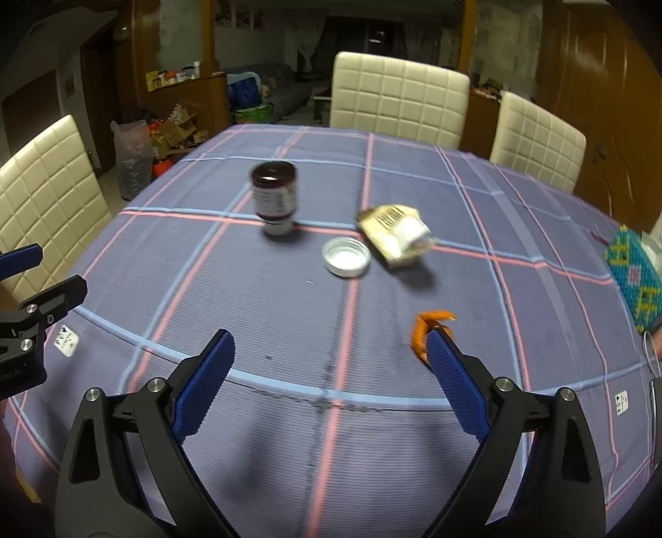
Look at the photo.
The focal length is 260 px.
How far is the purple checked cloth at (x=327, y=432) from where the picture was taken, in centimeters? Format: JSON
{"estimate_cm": 13.3}

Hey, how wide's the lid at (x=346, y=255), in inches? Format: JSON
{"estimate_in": 1.6}

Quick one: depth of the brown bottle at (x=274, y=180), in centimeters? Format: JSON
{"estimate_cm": 20.7}

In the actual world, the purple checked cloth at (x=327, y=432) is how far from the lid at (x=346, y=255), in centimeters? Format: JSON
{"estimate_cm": 14.8}

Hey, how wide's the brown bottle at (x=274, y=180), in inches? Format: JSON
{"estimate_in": 1.5}

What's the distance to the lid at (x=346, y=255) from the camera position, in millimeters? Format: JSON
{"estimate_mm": 229}

